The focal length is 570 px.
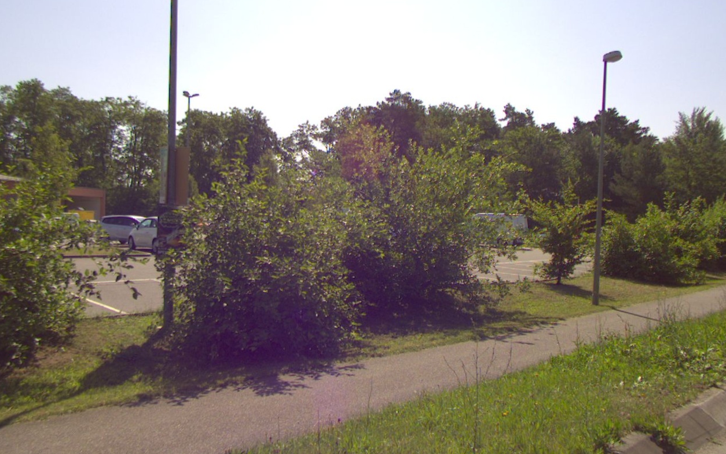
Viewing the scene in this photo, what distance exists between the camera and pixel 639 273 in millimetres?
24068

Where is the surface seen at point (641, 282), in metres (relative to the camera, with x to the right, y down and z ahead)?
(9.89, 1.94, 21.75)

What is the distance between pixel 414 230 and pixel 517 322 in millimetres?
2864

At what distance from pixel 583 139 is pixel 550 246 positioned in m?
61.6

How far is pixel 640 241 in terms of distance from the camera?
23974mm

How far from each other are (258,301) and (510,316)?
682 centimetres

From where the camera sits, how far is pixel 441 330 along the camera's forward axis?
10637mm

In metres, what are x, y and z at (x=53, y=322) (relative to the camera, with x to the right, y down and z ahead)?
(-4.35, 1.29, 7.68)

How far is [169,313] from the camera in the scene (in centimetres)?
867

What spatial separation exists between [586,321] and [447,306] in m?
2.91

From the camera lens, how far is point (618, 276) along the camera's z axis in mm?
23230

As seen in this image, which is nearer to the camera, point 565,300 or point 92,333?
point 92,333

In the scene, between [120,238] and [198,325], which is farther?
[198,325]

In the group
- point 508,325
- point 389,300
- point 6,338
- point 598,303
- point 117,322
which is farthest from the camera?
point 598,303

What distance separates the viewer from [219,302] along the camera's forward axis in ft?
26.3

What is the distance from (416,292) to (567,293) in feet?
20.6

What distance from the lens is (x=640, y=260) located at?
23.4m

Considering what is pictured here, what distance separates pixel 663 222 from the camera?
80.4ft

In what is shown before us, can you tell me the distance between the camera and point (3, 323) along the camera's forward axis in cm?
688

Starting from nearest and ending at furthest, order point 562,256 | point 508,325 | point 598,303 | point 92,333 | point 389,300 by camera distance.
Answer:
point 92,333 < point 508,325 < point 389,300 < point 598,303 < point 562,256

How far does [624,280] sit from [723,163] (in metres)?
56.5

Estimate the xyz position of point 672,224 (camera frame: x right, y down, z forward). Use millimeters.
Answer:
(12195, -72, 24252)
